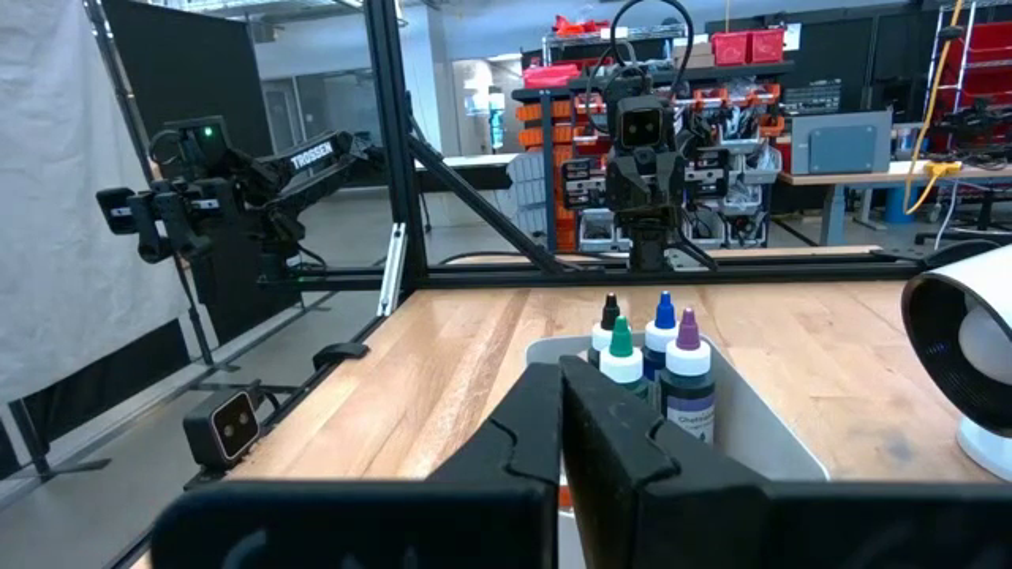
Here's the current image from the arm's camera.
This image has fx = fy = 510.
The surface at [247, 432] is 26mm above the tabletop.
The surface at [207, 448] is 34mm above the tabletop.
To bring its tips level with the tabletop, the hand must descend 212mm.
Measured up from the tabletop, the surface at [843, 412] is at 0mm.
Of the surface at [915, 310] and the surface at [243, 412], the surface at [243, 412] is lower.
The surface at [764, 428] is 79mm above the tabletop.
